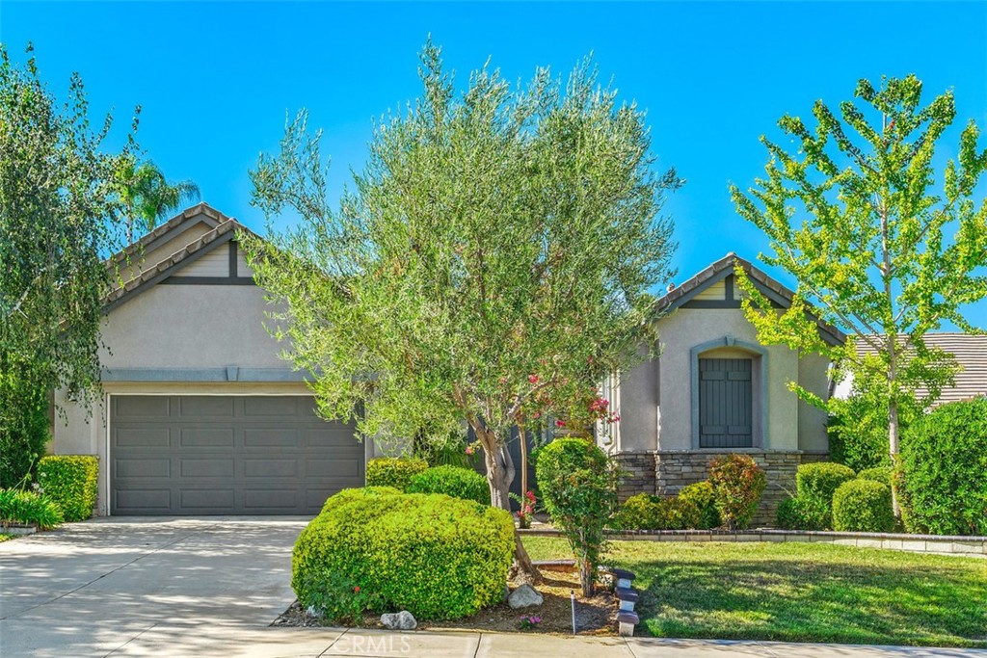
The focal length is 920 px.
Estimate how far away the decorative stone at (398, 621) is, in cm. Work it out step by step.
Edges: (379, 620), (417, 620)
Real span ~ 33.1 cm
Span in the image = 417 - 379 = 38 px
Distance = focal length * real span / span in the image = 920 * 33.1 / 38 = 801.4 cm
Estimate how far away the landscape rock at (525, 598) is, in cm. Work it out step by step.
Edges: (507, 598), (543, 598)
Real span ~ 34.6 cm
Span in the image = 543 - 507 = 36 px
Distance = focal length * real span / span in the image = 920 * 34.6 / 36 = 884.2 cm
